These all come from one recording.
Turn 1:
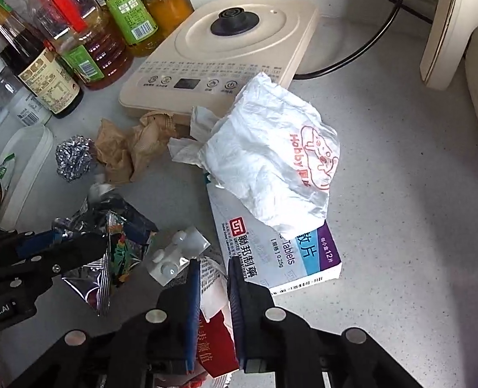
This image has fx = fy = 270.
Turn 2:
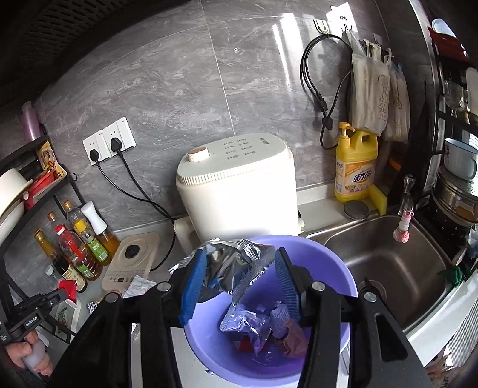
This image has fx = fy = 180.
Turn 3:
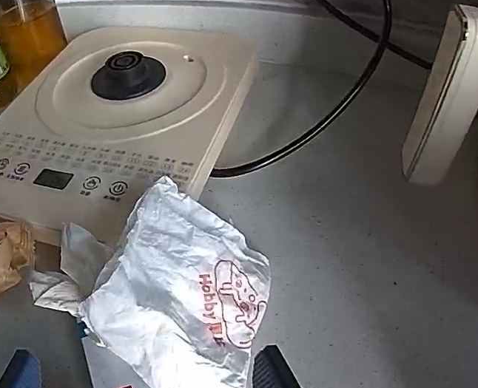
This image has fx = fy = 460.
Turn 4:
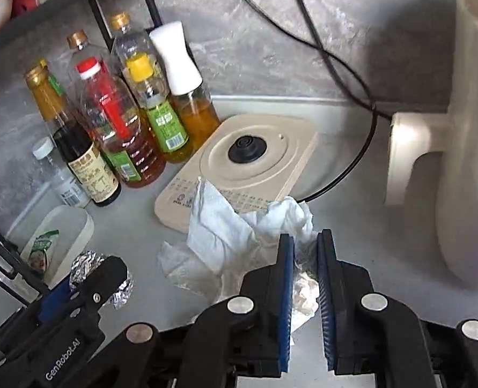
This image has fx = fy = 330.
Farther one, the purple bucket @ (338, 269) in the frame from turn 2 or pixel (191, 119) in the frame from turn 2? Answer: Pixel (191, 119) in the frame from turn 2 is the more distant one.
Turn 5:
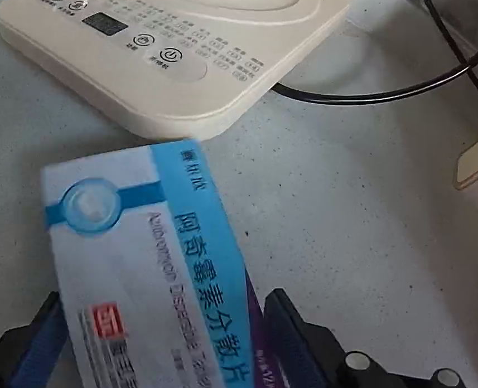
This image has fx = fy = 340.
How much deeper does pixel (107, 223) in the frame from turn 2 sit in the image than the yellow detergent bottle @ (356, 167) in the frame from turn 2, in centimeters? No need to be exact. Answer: That's about 12 cm.
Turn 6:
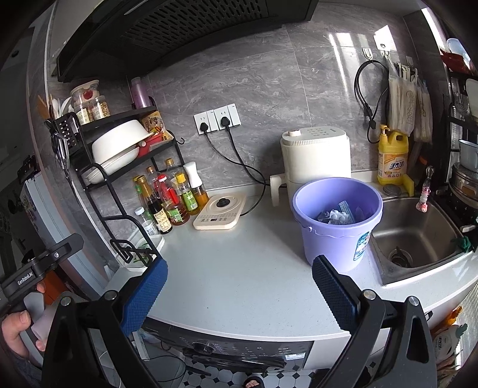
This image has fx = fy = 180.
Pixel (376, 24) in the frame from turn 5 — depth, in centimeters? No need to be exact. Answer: Roughly 26 cm.
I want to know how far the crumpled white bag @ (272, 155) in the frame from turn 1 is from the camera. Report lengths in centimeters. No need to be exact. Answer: 14 cm, roughly.
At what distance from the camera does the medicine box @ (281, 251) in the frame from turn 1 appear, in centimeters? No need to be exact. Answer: Estimated at 14 cm.
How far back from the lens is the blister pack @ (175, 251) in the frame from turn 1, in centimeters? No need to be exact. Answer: The depth is 16 cm.
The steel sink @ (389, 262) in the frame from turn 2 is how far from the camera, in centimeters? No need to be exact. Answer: Maybe 43 cm.
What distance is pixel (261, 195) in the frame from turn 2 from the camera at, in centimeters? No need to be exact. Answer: I'd estimate 27 cm.
